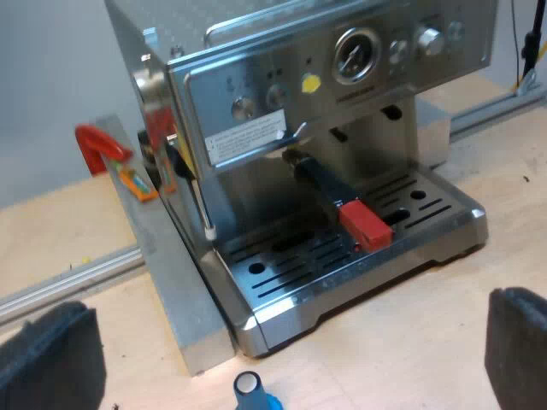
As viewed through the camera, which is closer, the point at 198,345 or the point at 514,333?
the point at 514,333

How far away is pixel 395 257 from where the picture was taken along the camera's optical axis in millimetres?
572

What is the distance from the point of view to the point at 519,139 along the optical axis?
2.615ft

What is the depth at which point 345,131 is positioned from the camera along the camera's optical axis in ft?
2.016

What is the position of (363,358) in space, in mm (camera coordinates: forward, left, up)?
(539, -86, -146)

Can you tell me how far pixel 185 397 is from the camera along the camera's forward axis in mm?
535

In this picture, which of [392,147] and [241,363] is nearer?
[241,363]

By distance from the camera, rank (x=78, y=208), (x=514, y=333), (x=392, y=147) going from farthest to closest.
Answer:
(x=78, y=208) → (x=392, y=147) → (x=514, y=333)

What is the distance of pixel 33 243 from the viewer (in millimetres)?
773

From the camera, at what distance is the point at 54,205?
0.840 metres

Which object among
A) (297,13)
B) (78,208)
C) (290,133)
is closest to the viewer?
(297,13)

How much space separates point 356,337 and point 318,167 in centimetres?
20.4

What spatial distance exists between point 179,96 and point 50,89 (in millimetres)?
749

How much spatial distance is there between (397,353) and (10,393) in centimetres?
49.6

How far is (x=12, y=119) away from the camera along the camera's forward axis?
1005 mm

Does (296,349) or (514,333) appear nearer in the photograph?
(514,333)

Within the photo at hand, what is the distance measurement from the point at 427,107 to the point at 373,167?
157mm

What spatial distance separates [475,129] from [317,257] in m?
0.407

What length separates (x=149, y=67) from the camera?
1.372ft

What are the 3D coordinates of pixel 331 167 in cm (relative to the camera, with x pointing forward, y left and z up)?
(63.5, -6.3, 6.2)

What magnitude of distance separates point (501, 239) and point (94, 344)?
61.1 centimetres

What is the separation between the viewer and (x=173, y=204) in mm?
677

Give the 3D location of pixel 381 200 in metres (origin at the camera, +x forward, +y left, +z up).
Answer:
(0.643, -0.126, 0.022)
